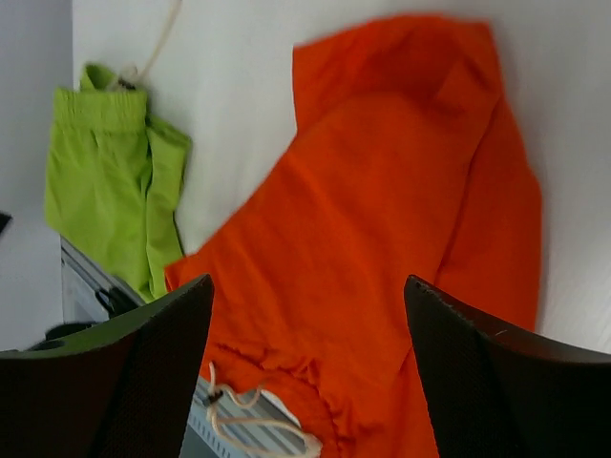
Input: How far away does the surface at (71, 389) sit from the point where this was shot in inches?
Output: 2.4 inches
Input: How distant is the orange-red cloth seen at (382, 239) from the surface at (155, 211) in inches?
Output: 12.6 inches
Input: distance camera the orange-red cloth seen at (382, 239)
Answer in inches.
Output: 11.2 inches
